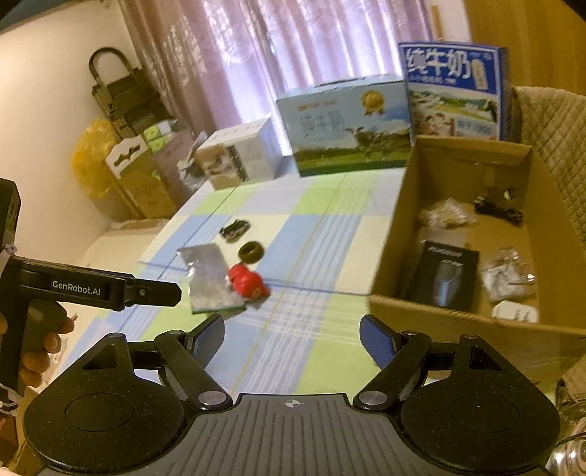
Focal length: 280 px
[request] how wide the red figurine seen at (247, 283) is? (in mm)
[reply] 41 millimetres.
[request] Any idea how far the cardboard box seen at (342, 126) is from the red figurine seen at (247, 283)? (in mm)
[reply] 380 millimetres.
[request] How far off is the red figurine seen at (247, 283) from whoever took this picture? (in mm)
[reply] 391 millimetres.
